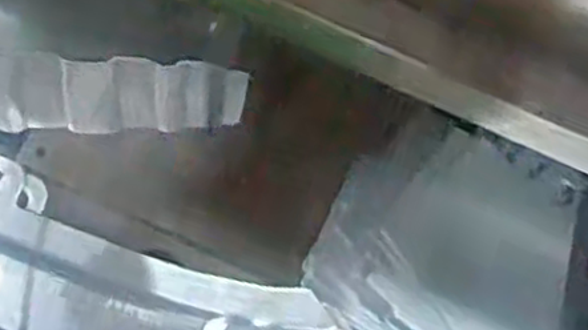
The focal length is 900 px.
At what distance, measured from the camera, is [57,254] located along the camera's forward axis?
597mm

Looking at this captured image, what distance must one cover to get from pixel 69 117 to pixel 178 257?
5.45 inches

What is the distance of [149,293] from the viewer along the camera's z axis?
60.0 cm

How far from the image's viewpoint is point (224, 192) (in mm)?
638

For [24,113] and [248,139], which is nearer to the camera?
[24,113]

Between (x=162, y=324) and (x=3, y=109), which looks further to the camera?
(x=162, y=324)

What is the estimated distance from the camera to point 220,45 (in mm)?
612

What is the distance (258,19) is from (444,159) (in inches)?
6.37

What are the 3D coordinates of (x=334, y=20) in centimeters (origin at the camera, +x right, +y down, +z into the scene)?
(2.2, -8.1, 50.9)

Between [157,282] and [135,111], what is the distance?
0.128m

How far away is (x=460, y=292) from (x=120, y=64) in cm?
25.6

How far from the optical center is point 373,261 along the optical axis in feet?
1.908

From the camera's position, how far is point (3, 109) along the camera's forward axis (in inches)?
21.29

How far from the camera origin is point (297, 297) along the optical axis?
1.995 ft

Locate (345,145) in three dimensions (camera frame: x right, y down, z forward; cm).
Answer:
(3.4, -1.3, 62.9)

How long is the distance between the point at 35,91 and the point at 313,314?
0.234 metres

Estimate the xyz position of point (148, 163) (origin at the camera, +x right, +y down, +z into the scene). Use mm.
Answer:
(-103, -1, 631)

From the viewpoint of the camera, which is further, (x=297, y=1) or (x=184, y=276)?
(x=184, y=276)

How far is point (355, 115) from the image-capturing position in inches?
24.69

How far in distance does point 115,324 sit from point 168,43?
7.57 inches

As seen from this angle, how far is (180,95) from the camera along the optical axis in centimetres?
52.4
